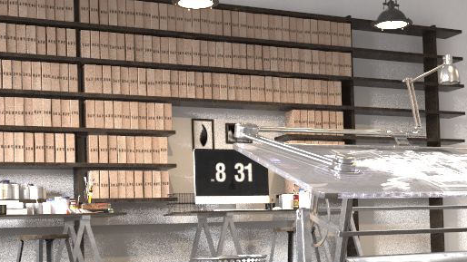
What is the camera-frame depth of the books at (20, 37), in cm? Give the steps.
Edges: (20, 24), (21, 53)
Real size parallel to the image plane ~ 22.0 cm
Size in pixels = sqrt((21 - 20)**2 + (53 - 24)**2) = 29 px
Focal length ~ 800 px
Depth = focal length * real size / size in pixels = 800 * 22.0 / 29 = 606.9 cm
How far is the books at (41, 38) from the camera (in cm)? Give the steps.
Edges: (41, 26), (41, 54)
Real size parallel to the image plane ~ 22.1 cm
Size in pixels = 54 - 26 = 28 px
Depth = focal length * real size / size in pixels = 800 * 22.1 / 28 = 631.4 cm
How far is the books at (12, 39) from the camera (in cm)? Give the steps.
Edges: (11, 23), (12, 52)
Real size parallel to the image plane ~ 22.1 cm
Size in pixels = sqrt((12 - 11)**2 + (52 - 23)**2) = 29 px
Depth = focal length * real size / size in pixels = 800 * 22.1 / 29 = 609.7 cm
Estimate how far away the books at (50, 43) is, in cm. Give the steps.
Edges: (50, 26), (51, 55)
Real size parallel to the image plane ~ 22.2 cm
Size in pixels = sqrt((51 - 50)**2 + (55 - 26)**2) = 29 px
Depth = focal length * real size / size in pixels = 800 * 22.2 / 29 = 612.4 cm
